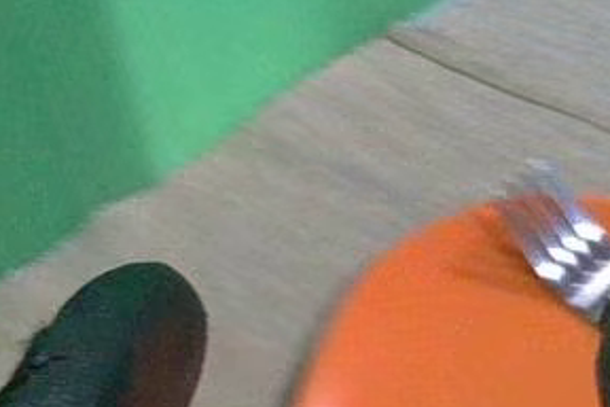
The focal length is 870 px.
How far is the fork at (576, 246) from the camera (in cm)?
26.8
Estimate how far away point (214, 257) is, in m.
0.30
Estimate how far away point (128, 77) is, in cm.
30.2
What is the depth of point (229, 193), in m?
0.33
